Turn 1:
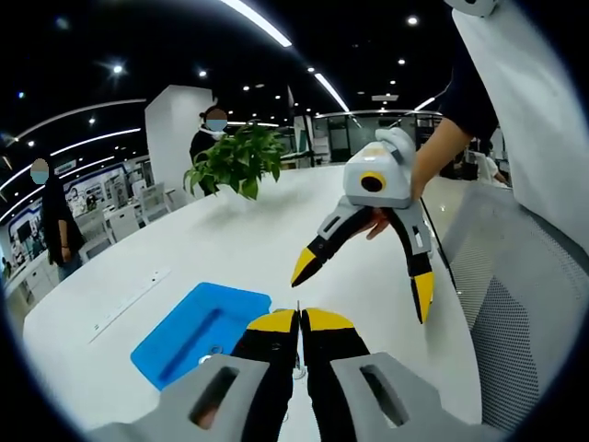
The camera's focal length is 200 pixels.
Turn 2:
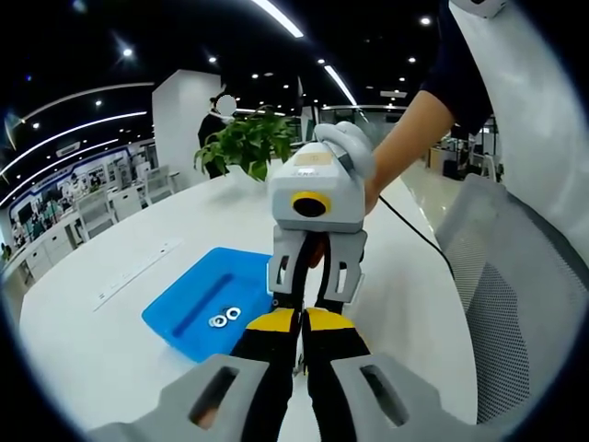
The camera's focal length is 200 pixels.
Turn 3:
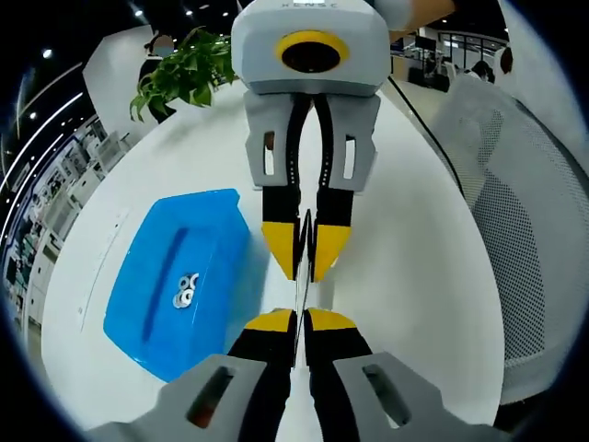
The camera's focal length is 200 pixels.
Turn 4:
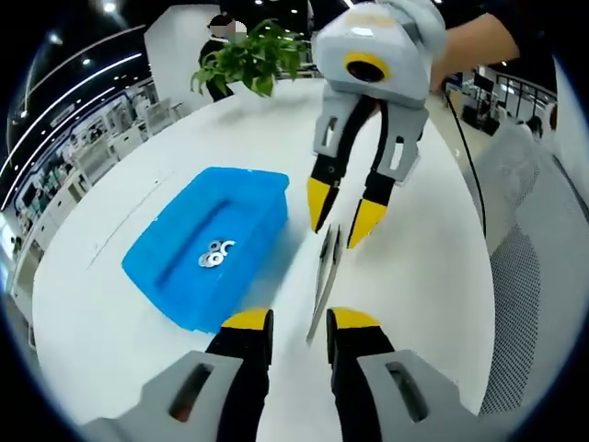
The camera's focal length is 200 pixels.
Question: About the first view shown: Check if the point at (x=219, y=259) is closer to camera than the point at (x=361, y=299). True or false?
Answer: False.

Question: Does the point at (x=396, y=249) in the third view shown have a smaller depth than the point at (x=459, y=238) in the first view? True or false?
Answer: True.

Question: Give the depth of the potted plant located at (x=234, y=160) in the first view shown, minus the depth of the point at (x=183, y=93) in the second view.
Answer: -168.1 cm.

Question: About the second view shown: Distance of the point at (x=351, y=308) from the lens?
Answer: Around 22.5 cm.

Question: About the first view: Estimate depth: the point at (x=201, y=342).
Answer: Around 20.4 cm.

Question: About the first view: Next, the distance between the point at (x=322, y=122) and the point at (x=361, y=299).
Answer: Around 614.7 cm.

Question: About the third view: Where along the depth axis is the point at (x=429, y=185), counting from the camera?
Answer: Around 20.6 cm.

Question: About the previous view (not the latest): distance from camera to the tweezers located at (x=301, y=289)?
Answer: Around 15.4 cm.

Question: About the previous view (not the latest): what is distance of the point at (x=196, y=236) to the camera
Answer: Around 20.9 cm.

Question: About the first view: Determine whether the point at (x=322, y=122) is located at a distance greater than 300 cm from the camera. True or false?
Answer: True.

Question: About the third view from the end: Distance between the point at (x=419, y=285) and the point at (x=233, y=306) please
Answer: Around 26.9 cm.

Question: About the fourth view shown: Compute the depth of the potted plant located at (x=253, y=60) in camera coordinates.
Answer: Around 42.6 cm.

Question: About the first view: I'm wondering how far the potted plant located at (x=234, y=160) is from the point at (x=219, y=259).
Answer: Around 34.7 cm.

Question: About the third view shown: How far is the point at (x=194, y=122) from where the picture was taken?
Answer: Around 57.6 cm.

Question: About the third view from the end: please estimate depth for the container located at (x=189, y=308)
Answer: Around 22.0 cm.

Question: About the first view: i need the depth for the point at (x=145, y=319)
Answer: Around 23.4 cm.

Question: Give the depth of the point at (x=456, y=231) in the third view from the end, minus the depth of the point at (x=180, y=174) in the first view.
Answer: -235.4 cm.

